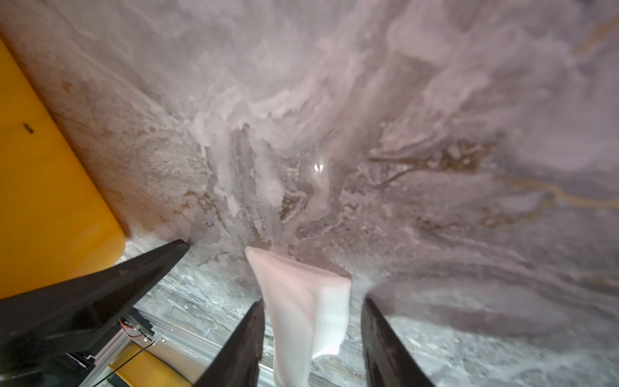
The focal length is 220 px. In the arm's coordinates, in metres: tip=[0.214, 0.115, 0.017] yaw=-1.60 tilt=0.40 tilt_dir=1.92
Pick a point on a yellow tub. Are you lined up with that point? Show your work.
Yellow tub: pixel (61, 233)
Spot straight below the gripper: (312, 309)
Offset right in the image: about -0.145 m
Offset up in the image: about 0.007 m
Image right, in the arm's axes = (cos(yaw), sin(yaw)) = (cos(-1.60), sin(-1.60)) = (-0.029, -1.000)
Image up, in the arm's axes = (-sin(yaw), cos(yaw)) = (1.000, -0.029)
Move = offset right * image right + offset up * image up = -0.145 * (-0.029, -1.000) + 0.007 * (1.000, -0.029) = (0.011, 0.145) m
Target = tip + move = (0.214, 0.115) + (0.011, 0.145) = (0.225, 0.260) m
Distance to move = sqrt(0.011^2 + 0.145^2) = 0.145 m
Lined up (within 0.02 m)? 0.145 >= 0.02, so no
